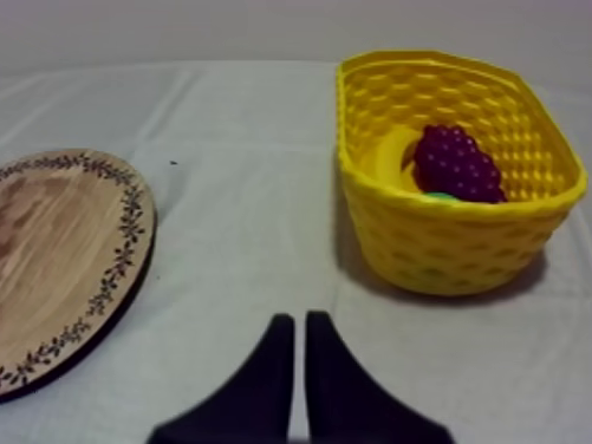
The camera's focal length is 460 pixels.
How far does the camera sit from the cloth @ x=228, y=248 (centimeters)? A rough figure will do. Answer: about 37 cm
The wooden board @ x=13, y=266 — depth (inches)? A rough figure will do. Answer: about 14 in
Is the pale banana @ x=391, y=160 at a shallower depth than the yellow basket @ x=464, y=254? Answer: no
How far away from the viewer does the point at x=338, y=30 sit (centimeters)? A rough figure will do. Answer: about 59 cm
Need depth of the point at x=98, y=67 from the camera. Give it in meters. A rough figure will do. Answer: about 0.64 m
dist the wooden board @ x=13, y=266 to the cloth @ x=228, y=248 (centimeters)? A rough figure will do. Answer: about 20 cm
